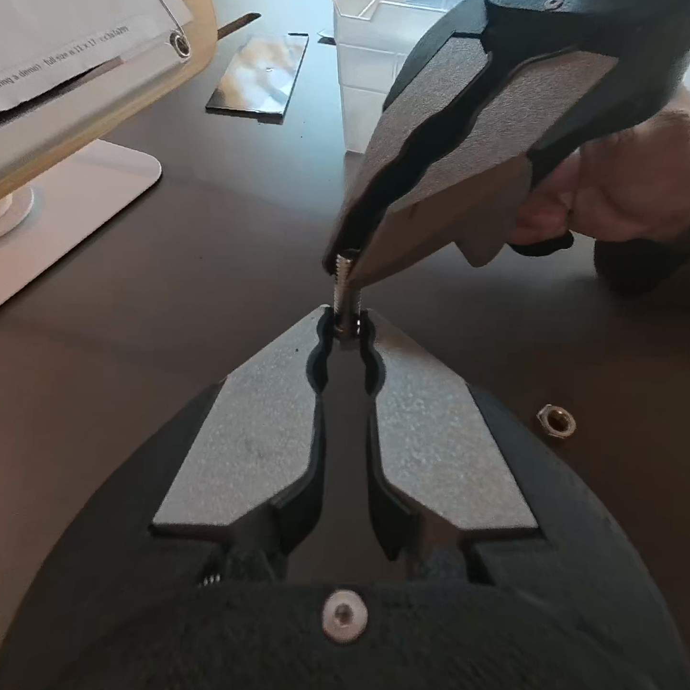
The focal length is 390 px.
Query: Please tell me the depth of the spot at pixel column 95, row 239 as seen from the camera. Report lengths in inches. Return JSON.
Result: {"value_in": 10.1}
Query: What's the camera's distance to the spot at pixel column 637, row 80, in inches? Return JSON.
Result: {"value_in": 4.2}
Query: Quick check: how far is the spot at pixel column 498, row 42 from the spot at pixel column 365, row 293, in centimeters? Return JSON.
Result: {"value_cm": 13.1}
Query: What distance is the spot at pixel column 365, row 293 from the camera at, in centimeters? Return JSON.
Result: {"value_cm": 23.7}
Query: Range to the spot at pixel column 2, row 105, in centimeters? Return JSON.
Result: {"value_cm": 16.1}
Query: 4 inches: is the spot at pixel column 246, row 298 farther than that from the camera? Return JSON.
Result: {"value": true}
